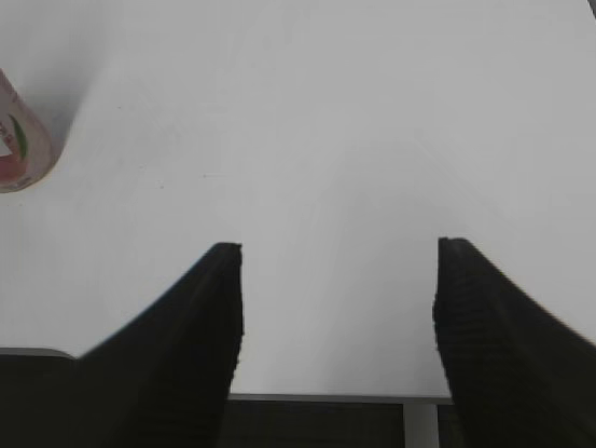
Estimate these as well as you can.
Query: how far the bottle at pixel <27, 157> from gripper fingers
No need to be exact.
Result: My estimate: 36 cm.
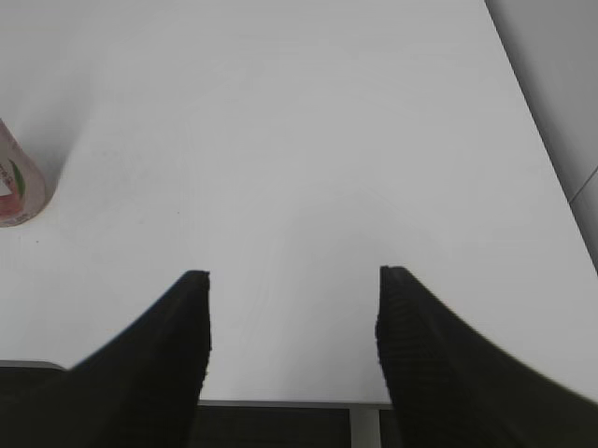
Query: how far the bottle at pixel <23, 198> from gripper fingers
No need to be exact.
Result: My estimate: 36 cm.
